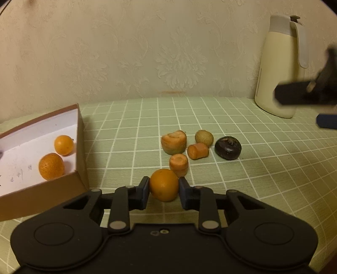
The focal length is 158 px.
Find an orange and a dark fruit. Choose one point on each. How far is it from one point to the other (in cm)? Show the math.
Orange: at (163, 185), depth: about 13.1 cm
Dark fruit: at (227, 147), depth: about 20.7 cm
Gap across the image: about 9.3 cm
Depth gap = 20.7 - 13.1 = 7.6 cm
Total distance = sqrt(gap across the image^2 + depth gap^2) = sqrt(9.3^2 + 7.6^2) = 12.0 cm
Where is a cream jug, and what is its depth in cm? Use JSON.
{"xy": [280, 69], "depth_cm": 26.6}
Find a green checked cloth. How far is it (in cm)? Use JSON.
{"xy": [263, 168], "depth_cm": 19.5}
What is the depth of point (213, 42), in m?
0.340
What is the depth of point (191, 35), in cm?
33.0
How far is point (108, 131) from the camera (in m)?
0.280
